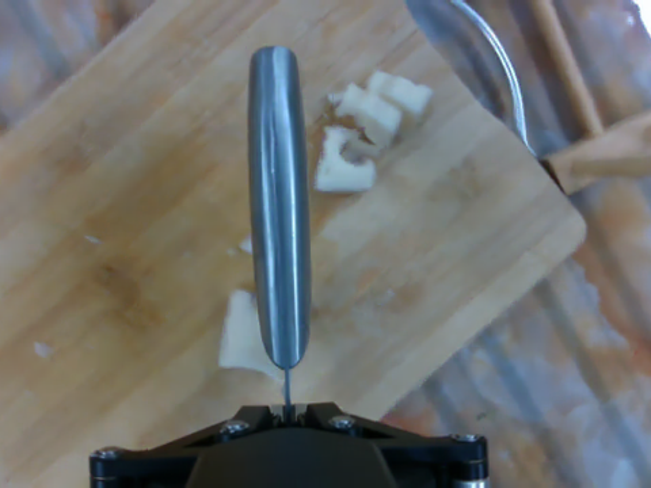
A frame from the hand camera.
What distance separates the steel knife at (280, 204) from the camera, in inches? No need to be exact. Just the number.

6

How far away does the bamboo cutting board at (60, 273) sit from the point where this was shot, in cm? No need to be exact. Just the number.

30

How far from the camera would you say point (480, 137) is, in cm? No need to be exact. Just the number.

32

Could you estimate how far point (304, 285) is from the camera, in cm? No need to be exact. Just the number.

17

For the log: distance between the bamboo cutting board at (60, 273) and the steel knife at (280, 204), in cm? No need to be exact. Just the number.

19

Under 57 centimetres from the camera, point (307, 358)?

Yes.

